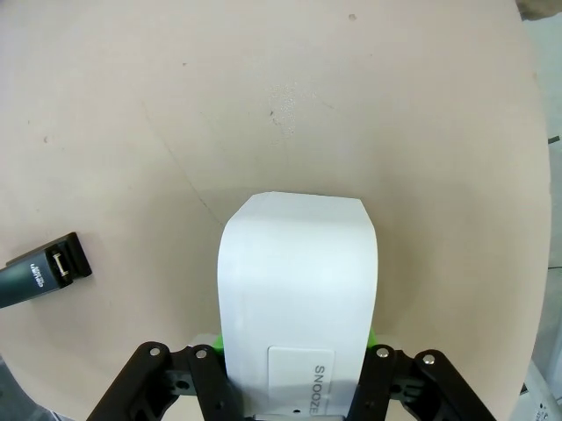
<question>what is distance of the small white box at column 299, row 272 to the camera
[a] 8.2 centimeters
[b] 5.4 centimeters</question>
<answer>a</answer>
<question>Say how far pixel column 88, row 24 is from pixel column 516, row 324.
[a] 33.5 centimeters
[b] 15.5 centimeters
[c] 72.2 centimeters
[d] 155.8 centimeters</question>
<answer>a</answer>
<question>Looking at this photo, what's the depth of pixel column 88, row 24?
[a] 10.5 centimeters
[b] 7.4 centimeters
[c] 15.0 centimeters
[d] 5.2 centimeters</question>
<answer>c</answer>
<question>Pixel column 188, row 148 from the small white box at column 299, row 272, distance?
[a] 4.6 centimeters
[b] 10.8 centimeters
[c] 7.0 centimeters</question>
<answer>b</answer>
<question>Am I right that pixel column 188, row 148 is closer to the camera than pixel column 367, row 405, or not?
[a] Yes
[b] No</question>
<answer>b</answer>
<question>I'm checking: pixel column 516, row 324 further than 9 centimeters from the camera?
[a] Yes
[b] No</question>
<answer>a</answer>
<question>Give me the depth of pixel column 176, row 212.
[a] 37.4 centimeters
[b] 11.6 centimeters
[c] 25.3 centimeters
[d] 17.2 centimeters</question>
<answer>d</answer>
